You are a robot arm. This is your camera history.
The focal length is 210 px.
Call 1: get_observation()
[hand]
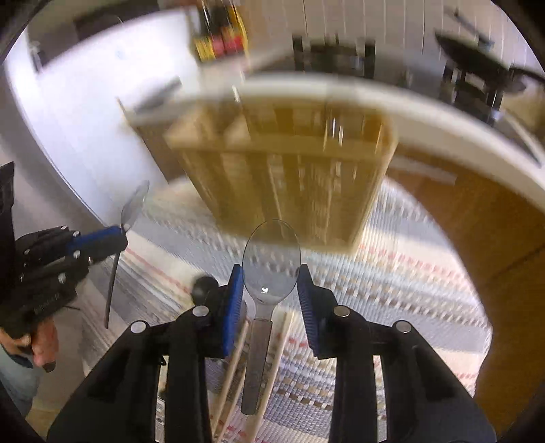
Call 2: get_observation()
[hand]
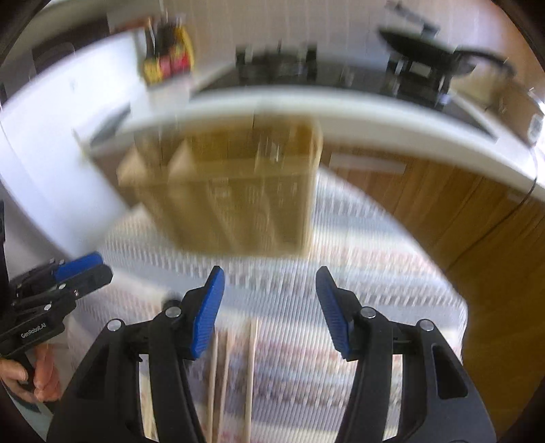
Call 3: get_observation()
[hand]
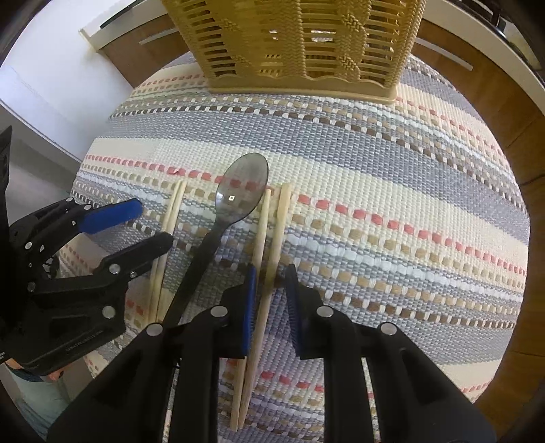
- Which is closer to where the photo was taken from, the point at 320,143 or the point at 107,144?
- the point at 320,143
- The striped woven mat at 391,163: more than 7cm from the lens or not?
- yes
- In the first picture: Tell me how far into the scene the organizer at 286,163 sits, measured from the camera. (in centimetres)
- about 13.7cm
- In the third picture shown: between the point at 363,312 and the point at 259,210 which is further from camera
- the point at 259,210
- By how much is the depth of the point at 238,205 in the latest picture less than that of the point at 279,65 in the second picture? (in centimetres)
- 28.0cm
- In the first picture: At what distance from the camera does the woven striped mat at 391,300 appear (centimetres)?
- about 18.9cm
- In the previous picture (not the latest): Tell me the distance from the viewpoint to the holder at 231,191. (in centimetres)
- about 15.0cm
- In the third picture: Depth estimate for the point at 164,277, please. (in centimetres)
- about 13.1cm
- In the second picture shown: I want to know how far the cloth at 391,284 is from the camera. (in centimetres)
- about 21.4cm
